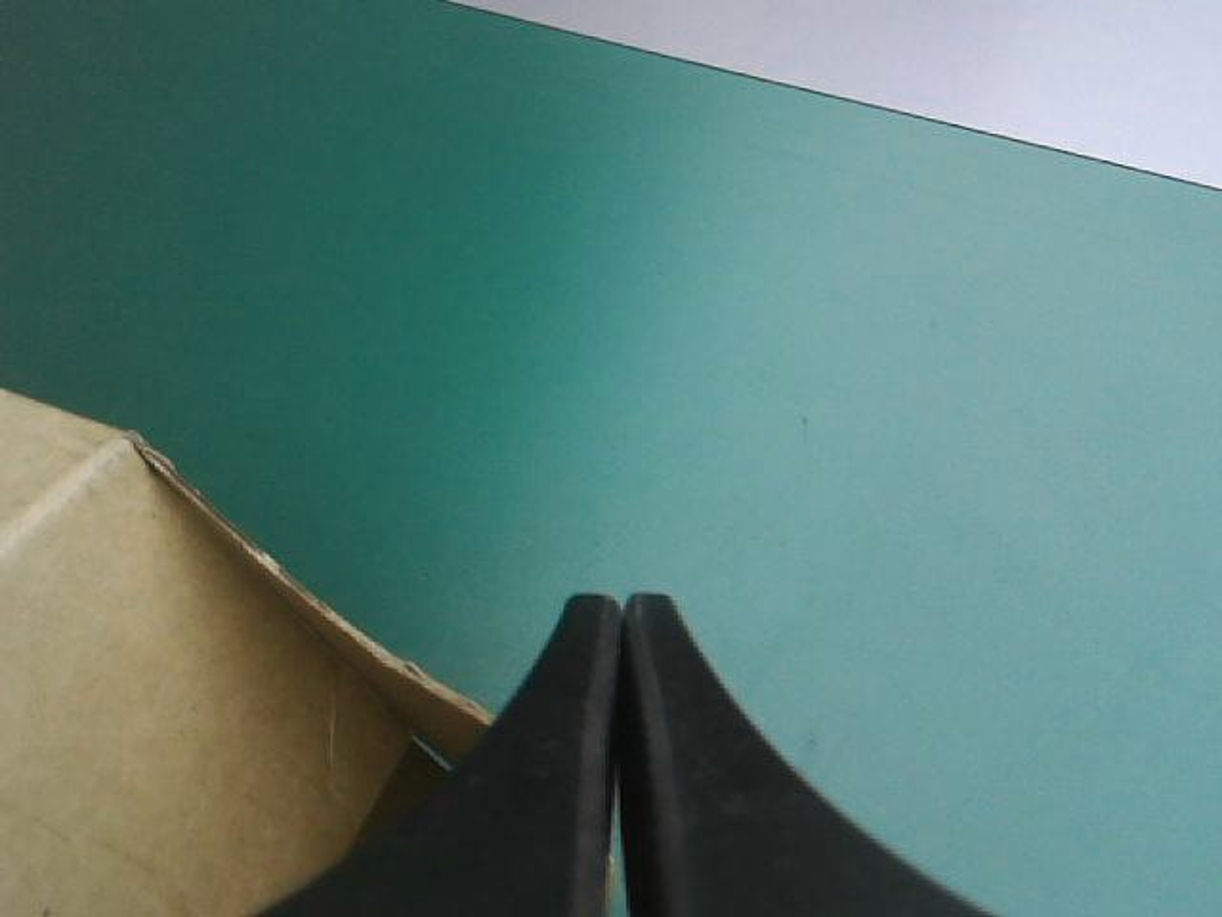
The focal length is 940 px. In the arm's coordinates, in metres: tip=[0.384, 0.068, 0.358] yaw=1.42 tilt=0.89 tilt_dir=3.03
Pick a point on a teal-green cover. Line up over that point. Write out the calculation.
Teal-green cover: pixel (860, 383)
Where the gripper would land: (639, 863)
Error right in the picture ≈ 0.110 m
Error up in the picture ≈ 0.218 m
Picture right, in the arm's axes = (cos(yaw), sin(yaw)) = (cos(1.42), sin(1.42)) = (0.150, 0.989)
Picture up, in the arm's axes = (-sin(yaw), cos(yaw)) = (-0.989, 0.150)
Move = error right × picture right + error up × picture up = 0.110 × (0.150, 0.989) + 0.218 × (-0.989, 0.150) = (-0.199, 0.141) m
Goal = tip + move = (0.384, 0.068) + (-0.199, 0.141) = (0.185, 0.209) m
Length of the move = √((-0.199)² + 0.141²) = 0.244 m
Lined up before the move (within 0.02 m)? 0.244 ≥ 0.02, so no
